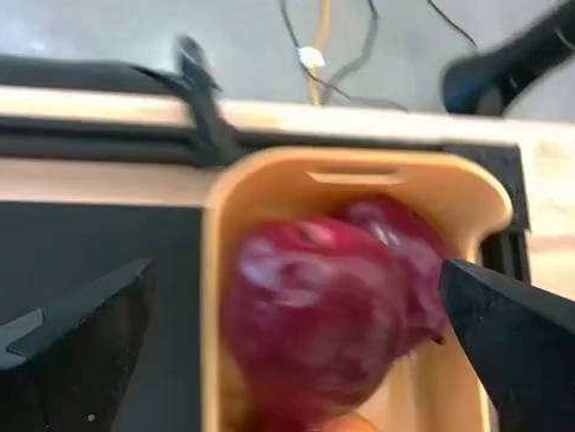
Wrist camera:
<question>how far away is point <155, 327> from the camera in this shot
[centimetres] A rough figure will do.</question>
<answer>Roughly 24 cm.</answer>
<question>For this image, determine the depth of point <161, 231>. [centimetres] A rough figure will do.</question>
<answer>The depth is 25 cm.</answer>
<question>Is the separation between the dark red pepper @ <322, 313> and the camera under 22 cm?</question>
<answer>yes</answer>
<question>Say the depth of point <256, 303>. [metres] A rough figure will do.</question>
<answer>Around 0.18 m.</answer>
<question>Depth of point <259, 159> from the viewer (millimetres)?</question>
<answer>About 201 mm from the camera.</answer>
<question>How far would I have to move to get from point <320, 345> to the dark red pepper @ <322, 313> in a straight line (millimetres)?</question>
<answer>approx 14 mm</answer>
